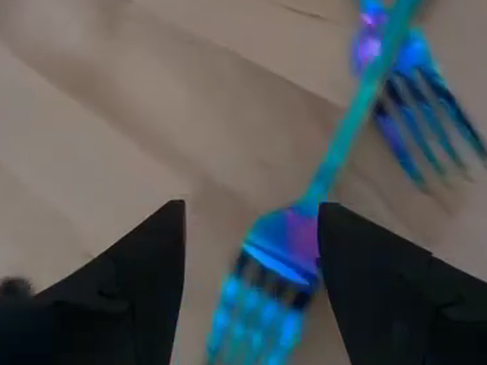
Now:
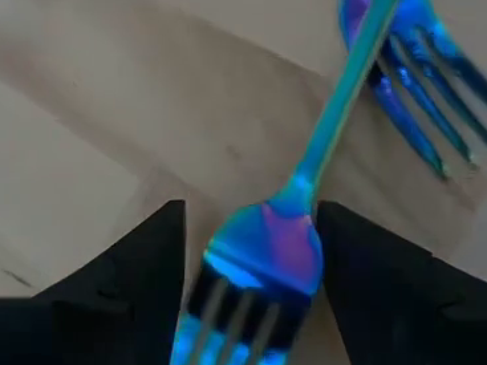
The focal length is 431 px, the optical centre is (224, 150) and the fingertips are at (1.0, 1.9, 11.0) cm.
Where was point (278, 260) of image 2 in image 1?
[297, 252]
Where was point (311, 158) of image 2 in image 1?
[326, 170]
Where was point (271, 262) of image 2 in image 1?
[292, 252]
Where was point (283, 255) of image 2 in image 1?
[301, 248]
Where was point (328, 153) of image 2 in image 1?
[341, 166]
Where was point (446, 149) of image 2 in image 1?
[428, 169]
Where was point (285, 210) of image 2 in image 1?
[306, 211]
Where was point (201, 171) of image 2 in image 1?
[238, 180]
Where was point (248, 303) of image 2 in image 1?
[273, 278]
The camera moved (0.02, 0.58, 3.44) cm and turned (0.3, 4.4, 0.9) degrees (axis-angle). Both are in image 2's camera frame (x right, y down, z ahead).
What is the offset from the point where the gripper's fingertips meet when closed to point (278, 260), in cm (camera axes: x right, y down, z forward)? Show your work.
Same point in image 1: (297, 252)
Lens distortion: small, but the parallax is too slight for a reliable depth
Depth ≈ 9.2 cm
Right of the camera = (x − centre x) × depth / focal length = (278 − 224) × 9.2 / 431 = 1.2 cm
Down from the camera = (y − centre y) × depth / focal length = (260 − 150) × 9.2 / 431 = 2.3 cm
From the fingertips = (right, down, depth) − fingertips = (1.2, 2.3, 9.2) − (1.0, 1.9, 11.0) = (0.2, 0.4, -1.8) cm
Is that point where the fingertips would close? yes
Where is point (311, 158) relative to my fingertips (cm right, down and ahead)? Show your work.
Same point in image 1: (326, 170)
Lens distortion: small
Corrected for the turn = (326, 170) rotated by (-0.3, -4.4, -0.9) degrees = (292, 171)
Disparity in x = 292 − 311 = -19 px
Pixels from centre = 292 − 224 = 68 px
Depth = (focal length × move right − pixels from centre × move ahead) / disparity = (431 × 0.02 − 68 × 3.44) / (-19) = (8.62 − 233.92) / (-19) = -225.3 / (-19) = 11.9 cm
Right of the camera = (x − centre x) × depth / focal length = (311 − 224) × 11.9 / 431 = 2.4 cm
Down from the camera = (y − centre y) × depth / focal length = (158 − 150) × 11.9 / 431 = 0.2 cm
From the fingertips = (right, down, depth) − fingertips = (2.4, 0.2, 11.9) − (1.0, 1.9, 11.0) = (1.4, -1.7, 0.9) cm
Is that point where the fingertips would close? maybe
